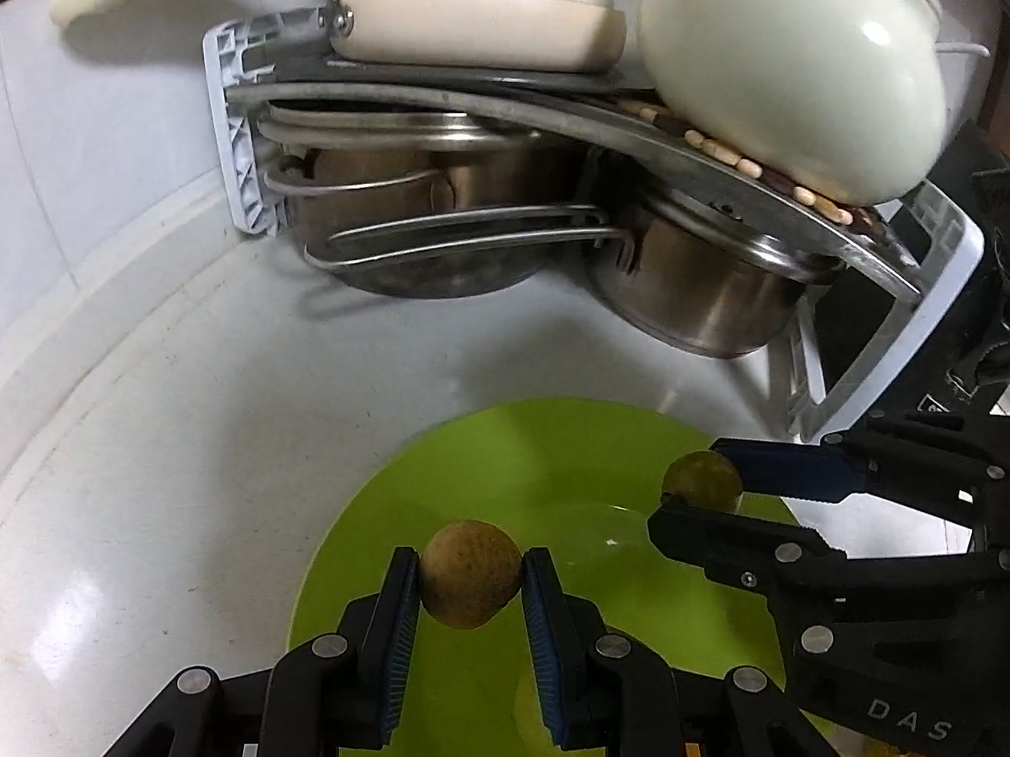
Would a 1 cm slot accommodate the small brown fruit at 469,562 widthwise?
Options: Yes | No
No

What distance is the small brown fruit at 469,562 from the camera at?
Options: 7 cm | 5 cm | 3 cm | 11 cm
11 cm

